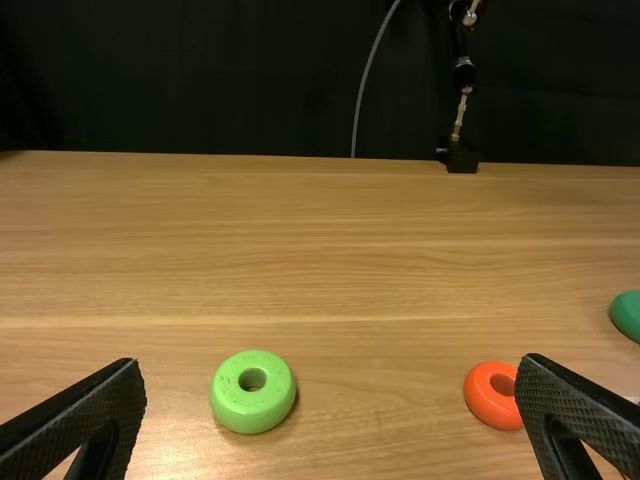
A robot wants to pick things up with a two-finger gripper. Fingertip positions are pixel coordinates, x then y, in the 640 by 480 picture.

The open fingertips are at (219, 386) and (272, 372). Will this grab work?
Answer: No

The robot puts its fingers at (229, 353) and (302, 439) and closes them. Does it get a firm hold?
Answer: Yes

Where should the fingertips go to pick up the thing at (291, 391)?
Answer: [[192, 406], [311, 391]]

